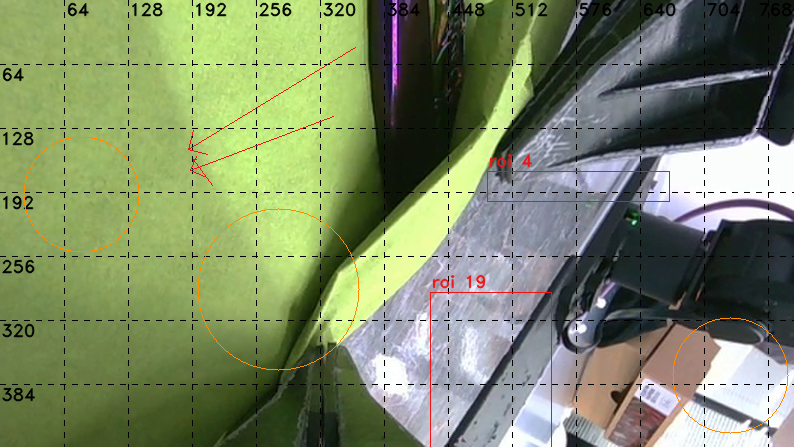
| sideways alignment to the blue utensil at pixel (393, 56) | Right: 1.5 cm |
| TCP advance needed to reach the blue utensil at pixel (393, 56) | 3.0 cm |
